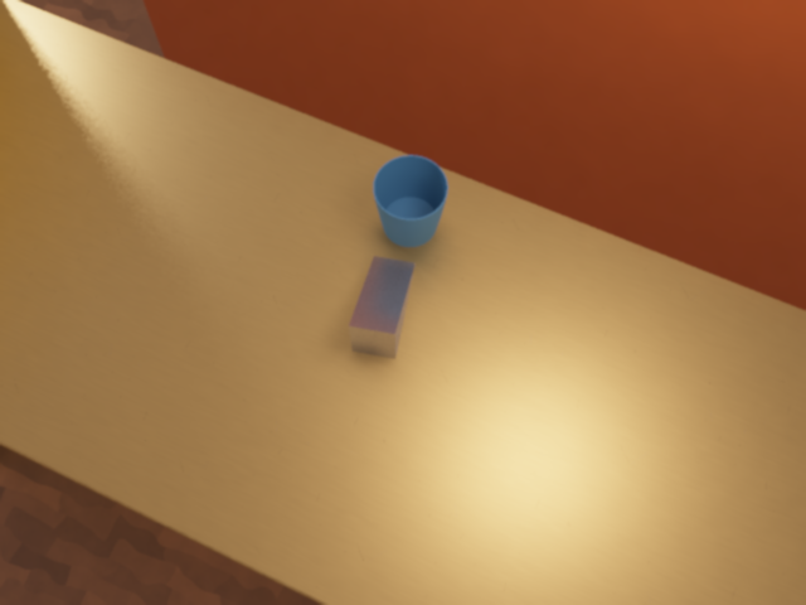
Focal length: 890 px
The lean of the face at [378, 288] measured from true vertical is 59°.
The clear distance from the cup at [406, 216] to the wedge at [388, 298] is 2 centimetres.
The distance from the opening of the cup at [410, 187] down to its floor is 8 centimetres.
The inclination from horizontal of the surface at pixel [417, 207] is 0°.
